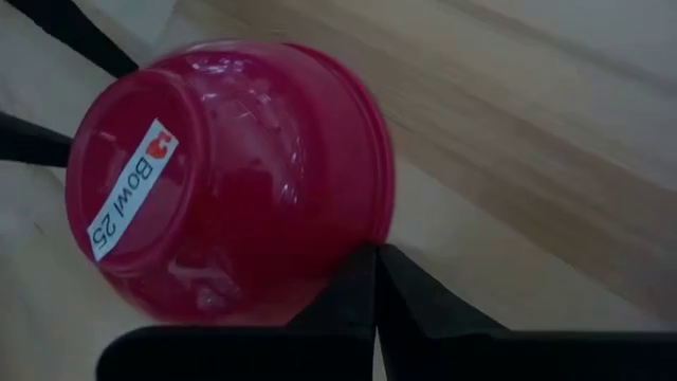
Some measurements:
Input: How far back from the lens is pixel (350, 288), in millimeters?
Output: 72 millimeters.
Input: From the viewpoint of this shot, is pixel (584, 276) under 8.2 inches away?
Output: Yes.
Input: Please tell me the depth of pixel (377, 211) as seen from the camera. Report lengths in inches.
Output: 4.2 inches.
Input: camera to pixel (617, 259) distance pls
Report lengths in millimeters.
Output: 84 millimeters.
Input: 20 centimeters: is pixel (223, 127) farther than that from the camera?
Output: No.
